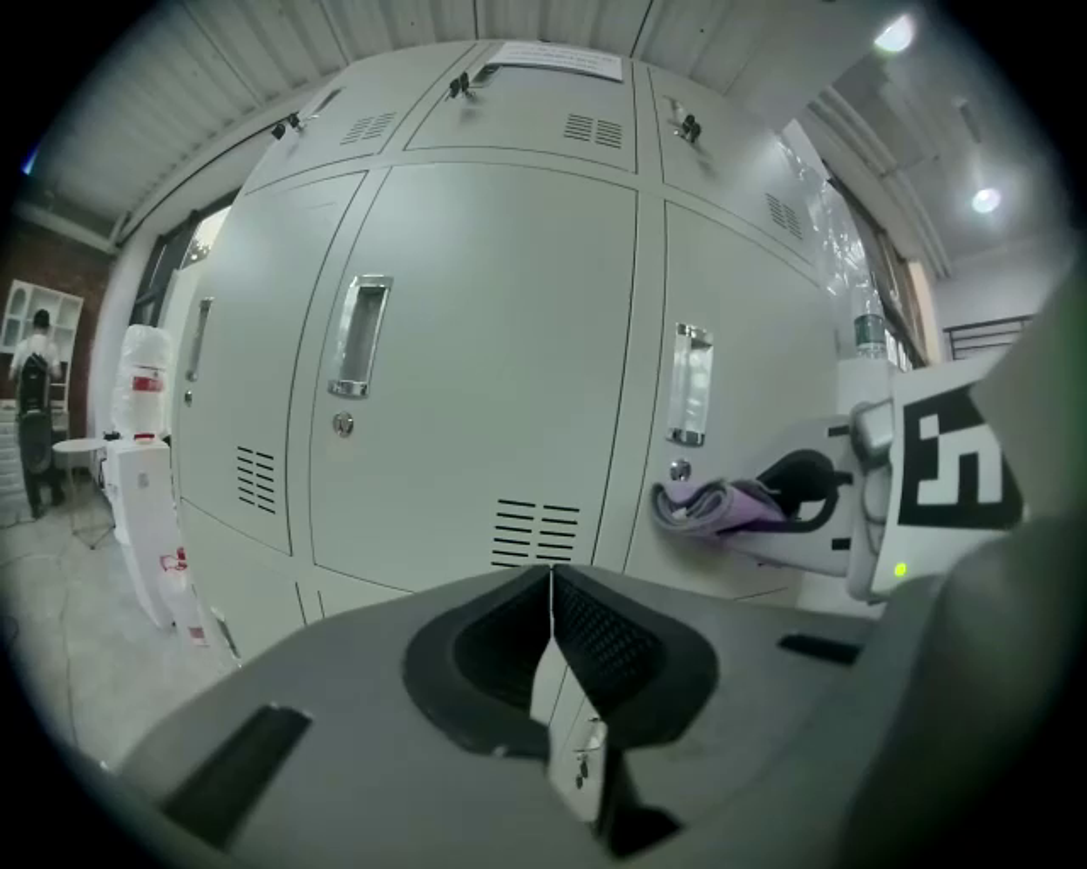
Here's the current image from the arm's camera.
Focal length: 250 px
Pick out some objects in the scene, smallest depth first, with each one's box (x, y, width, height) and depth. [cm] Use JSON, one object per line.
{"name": "gray metal locker", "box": [311, 165, 324, 426], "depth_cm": 18.9}
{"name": "gray metal locker", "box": [627, 204, 209, 393], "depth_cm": 21.4}

